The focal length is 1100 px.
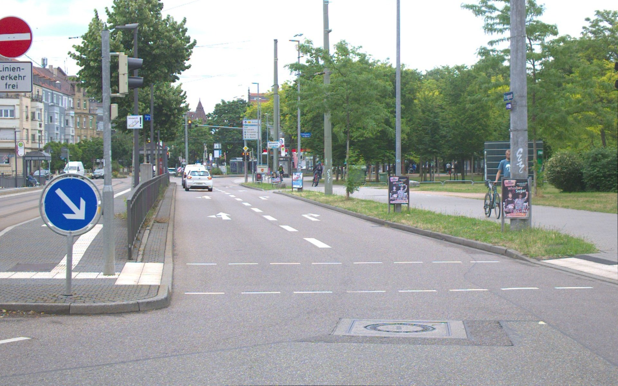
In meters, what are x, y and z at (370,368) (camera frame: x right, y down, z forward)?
(0.50, 1.40, 8.66)

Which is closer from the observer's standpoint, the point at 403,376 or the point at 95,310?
the point at 403,376

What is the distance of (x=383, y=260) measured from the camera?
727 inches

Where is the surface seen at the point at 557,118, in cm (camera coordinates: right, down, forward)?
(997, -279, 4399)

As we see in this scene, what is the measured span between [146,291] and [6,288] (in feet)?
5.40

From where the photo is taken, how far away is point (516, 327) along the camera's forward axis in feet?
36.1

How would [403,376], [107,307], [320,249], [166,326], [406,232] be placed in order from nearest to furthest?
1. [403,376]
2. [166,326]
3. [107,307]
4. [320,249]
5. [406,232]

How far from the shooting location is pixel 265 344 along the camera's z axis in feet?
32.0

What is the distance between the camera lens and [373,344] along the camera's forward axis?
990cm

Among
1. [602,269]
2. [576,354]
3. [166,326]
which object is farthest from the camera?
[602,269]

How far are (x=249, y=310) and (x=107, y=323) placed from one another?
174 centimetres

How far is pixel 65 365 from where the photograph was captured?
8.56 metres

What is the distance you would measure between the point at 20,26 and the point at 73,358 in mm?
7736

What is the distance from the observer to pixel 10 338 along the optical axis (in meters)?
9.94

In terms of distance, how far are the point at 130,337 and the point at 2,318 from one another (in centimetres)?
173

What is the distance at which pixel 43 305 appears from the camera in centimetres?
1155

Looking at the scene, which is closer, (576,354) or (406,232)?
(576,354)

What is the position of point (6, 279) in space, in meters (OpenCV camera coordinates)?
(-4.04, 1.21, 14.81)

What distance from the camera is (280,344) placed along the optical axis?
9823 millimetres

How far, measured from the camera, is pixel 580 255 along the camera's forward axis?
18678 millimetres

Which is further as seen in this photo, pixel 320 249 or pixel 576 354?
pixel 320 249

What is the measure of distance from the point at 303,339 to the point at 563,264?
28.7ft

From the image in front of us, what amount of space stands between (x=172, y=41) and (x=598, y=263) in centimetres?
1490
